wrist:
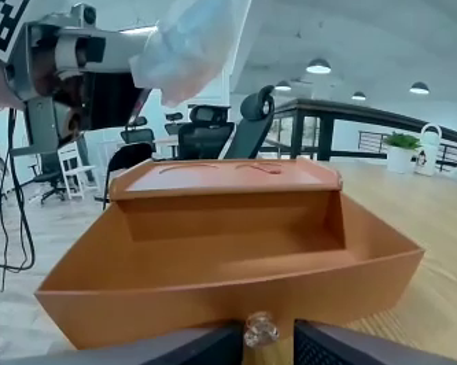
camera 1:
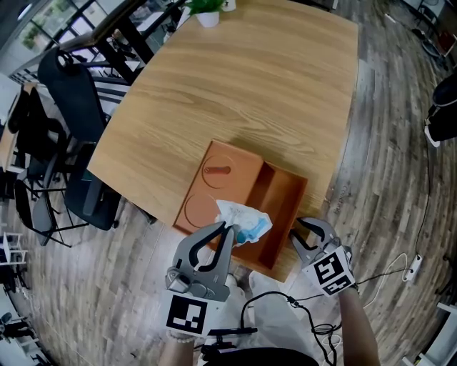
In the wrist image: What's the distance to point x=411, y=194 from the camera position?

I'd estimate 40.1 cm.

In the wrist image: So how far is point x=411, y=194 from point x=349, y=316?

Roughly 47.5 cm.

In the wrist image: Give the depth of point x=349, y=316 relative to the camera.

Roughly 11.3 cm.

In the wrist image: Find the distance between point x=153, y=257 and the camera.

The depth is 20.5 cm.

